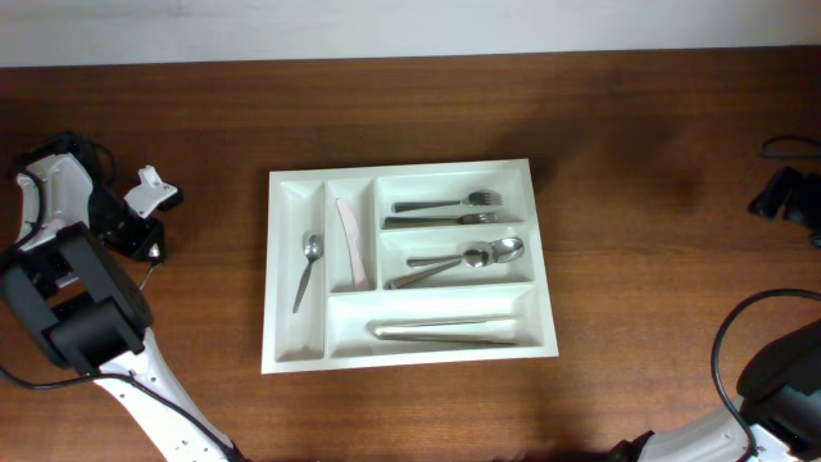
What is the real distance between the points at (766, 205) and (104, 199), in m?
0.85
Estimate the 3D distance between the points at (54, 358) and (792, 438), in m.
0.68
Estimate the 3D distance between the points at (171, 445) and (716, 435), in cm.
56.0
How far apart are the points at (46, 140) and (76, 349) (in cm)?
37.4
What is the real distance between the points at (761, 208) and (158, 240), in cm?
84.9
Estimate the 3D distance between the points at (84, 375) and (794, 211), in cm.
80.6
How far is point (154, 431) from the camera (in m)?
0.62
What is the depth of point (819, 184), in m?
0.70
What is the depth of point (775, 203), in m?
0.72
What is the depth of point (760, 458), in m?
0.55
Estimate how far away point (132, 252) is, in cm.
84.2
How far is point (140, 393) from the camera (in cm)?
60.5
